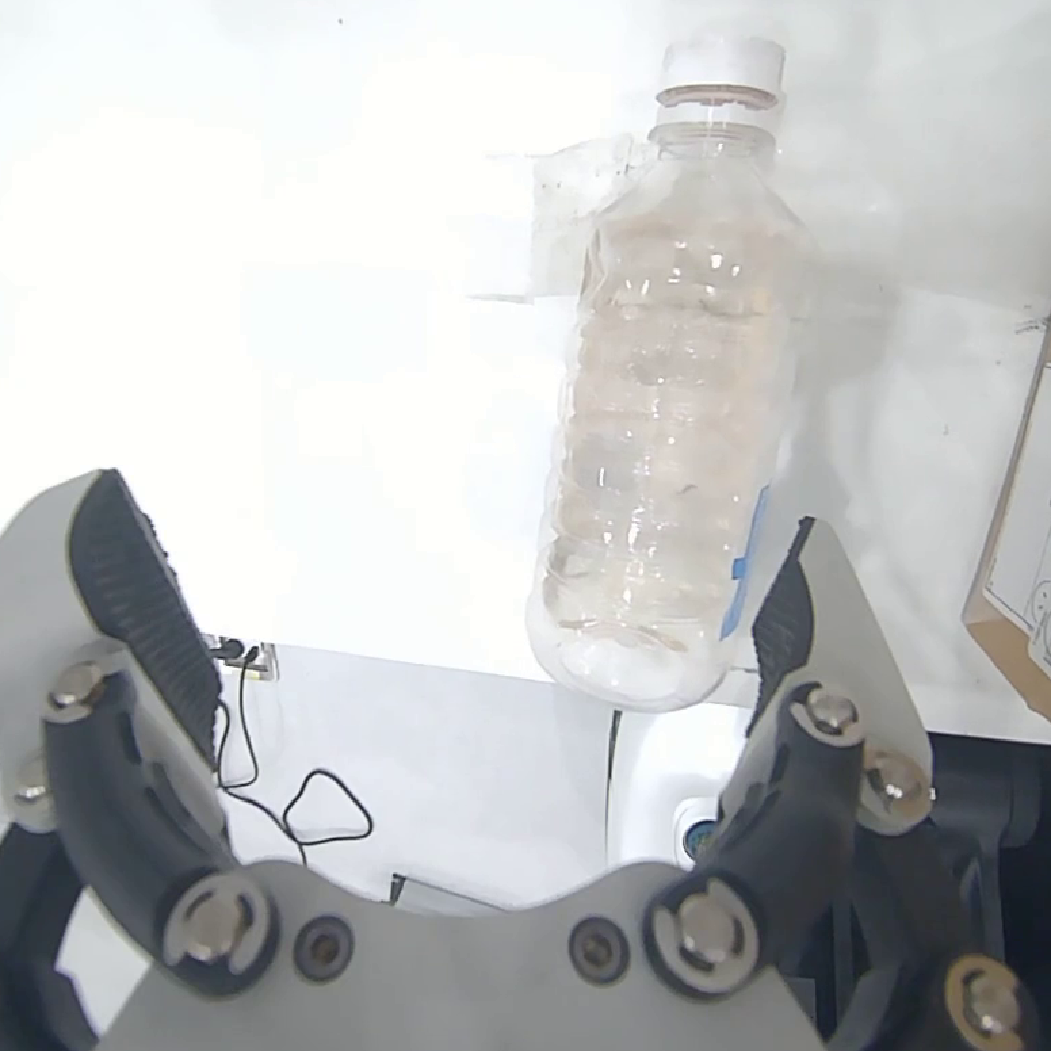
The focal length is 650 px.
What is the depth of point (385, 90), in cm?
20.8
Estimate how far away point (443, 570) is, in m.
0.264
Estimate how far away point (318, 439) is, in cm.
25.8
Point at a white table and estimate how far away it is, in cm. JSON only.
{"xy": [233, 176], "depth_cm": 23.1}
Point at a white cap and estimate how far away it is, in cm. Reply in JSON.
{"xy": [723, 67], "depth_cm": 14.6}
